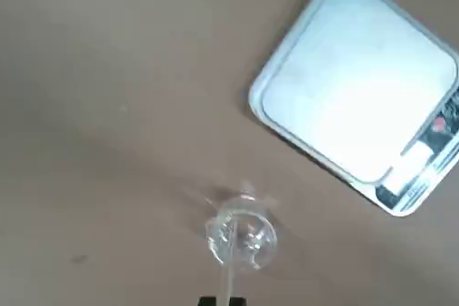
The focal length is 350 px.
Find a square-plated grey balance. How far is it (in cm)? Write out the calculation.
Location: (360, 86)
Endpoints: (290, 31), (454, 163)
Size in the image = sqrt((454 - 290)**2 + (163 - 31)**2) = 211 px
True size ~ 20.3 cm
Depth = focal length * true size / size in the image = 350 * 20.3 / 211 = 33.7 cm
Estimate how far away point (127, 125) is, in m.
0.355
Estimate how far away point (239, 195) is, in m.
0.372
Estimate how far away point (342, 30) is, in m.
0.302
